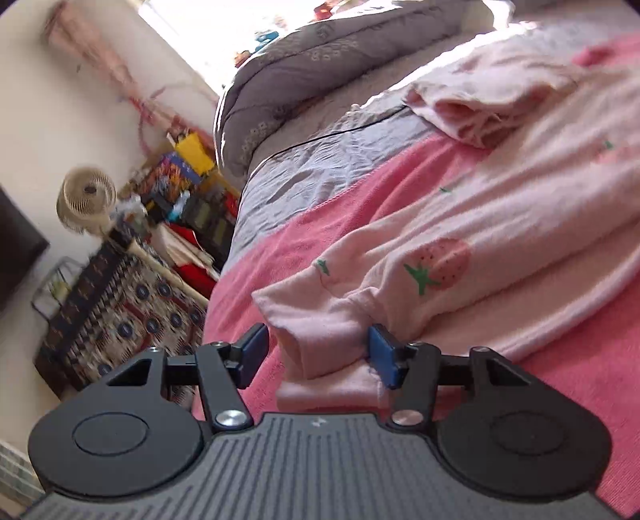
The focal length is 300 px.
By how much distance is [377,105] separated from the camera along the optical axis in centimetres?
46.9

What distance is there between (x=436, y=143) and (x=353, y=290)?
179 millimetres

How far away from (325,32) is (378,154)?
0.594 m

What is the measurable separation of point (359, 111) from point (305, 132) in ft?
0.525

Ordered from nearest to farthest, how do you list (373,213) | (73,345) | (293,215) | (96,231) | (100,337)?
(373,213), (293,215), (73,345), (100,337), (96,231)

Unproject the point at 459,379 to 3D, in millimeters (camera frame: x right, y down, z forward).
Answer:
(46, 40, 87)

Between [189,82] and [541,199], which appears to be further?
[189,82]

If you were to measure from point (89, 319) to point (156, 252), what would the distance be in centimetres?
56.4

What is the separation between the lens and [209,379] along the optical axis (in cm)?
7.8

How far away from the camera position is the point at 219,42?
86.12 inches

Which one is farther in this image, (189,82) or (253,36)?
(253,36)

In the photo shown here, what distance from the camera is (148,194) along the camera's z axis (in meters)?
1.396

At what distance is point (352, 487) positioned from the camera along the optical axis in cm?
4.3

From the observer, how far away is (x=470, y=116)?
203 mm

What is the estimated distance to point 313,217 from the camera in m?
0.297

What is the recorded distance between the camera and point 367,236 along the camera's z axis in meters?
0.199

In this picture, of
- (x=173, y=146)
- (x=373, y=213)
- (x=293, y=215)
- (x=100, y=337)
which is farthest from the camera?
(x=173, y=146)

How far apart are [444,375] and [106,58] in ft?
8.555

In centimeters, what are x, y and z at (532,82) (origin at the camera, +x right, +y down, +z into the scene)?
(18.1, -15.2, 17.4)

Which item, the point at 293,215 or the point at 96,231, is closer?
the point at 293,215

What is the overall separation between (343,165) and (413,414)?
0.345 m

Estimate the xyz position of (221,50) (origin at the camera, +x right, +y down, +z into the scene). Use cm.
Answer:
(-95.6, -201.0, 223.5)

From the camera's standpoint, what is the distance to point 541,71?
19.8 cm
